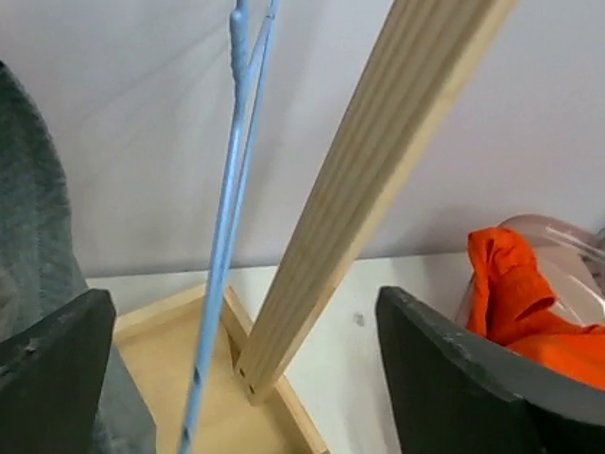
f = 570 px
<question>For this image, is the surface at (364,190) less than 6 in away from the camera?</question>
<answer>nope</answer>
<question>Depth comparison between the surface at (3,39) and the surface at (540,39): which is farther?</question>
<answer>the surface at (540,39)</answer>
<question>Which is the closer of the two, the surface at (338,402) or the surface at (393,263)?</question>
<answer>the surface at (338,402)</answer>
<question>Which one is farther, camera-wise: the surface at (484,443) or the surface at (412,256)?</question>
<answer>the surface at (412,256)</answer>
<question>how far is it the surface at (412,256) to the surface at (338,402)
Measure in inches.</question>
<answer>10.1 in</answer>
